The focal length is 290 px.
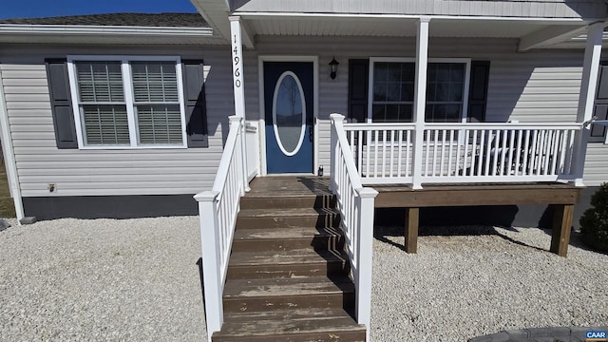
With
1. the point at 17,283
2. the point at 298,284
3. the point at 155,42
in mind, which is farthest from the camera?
the point at 155,42

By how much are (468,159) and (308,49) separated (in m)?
3.08

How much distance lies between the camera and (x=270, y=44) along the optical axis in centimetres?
447

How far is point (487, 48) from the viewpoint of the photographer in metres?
4.67

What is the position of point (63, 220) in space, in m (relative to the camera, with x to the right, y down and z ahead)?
(-4.04, 0.84, 4.82)

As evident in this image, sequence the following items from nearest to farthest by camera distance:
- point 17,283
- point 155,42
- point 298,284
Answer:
point 298,284 < point 17,283 < point 155,42

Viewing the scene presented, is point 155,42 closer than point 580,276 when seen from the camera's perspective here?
No

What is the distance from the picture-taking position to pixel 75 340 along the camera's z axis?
2.34 m

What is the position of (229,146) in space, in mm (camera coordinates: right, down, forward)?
(-736, -239, 2836)

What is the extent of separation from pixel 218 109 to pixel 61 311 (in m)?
3.20

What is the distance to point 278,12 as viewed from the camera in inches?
129

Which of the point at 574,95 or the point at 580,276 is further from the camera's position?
the point at 574,95

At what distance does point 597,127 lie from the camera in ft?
16.2

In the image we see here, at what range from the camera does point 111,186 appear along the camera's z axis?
4840 mm

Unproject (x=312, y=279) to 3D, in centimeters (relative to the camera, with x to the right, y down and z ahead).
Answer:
(7, 100, 265)

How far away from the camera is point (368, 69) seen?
4.62 meters

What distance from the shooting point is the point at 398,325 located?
2.50 metres

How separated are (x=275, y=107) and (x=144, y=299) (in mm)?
3171

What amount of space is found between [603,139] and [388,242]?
4267 millimetres

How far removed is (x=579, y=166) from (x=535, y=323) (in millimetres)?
2374

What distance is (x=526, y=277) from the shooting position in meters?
3.28

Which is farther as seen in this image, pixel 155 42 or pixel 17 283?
pixel 155 42

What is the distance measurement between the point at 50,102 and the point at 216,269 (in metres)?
4.42
